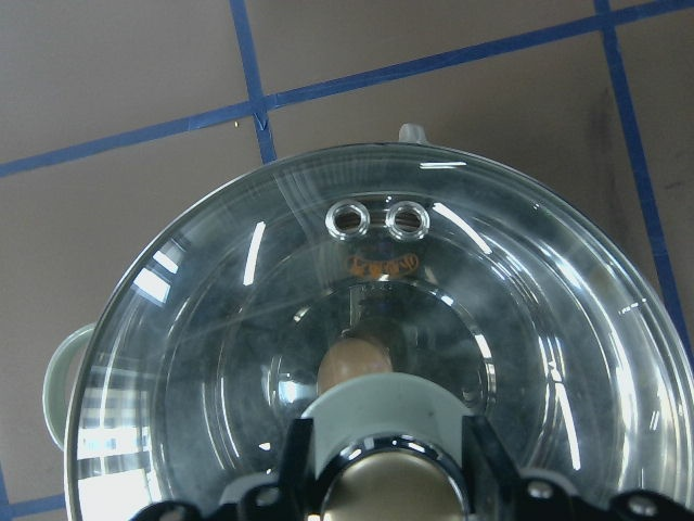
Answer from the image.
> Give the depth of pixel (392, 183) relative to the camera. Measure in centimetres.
Seen from the camera, pixel (392, 183) lies at a depth of 21.3 centimetres.
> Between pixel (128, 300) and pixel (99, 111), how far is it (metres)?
The 3D distance between pixel (99, 111) and pixel (128, 300) comes to 0.208 metres.
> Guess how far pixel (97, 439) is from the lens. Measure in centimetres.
Pixel (97, 439) sits 20.3 centimetres from the camera.
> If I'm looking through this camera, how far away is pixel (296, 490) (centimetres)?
Pixel (296, 490) has a depth from the camera of 11.7 centimetres.
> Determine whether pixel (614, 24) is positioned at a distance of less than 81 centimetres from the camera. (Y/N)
Y
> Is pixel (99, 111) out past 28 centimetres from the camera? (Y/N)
Y
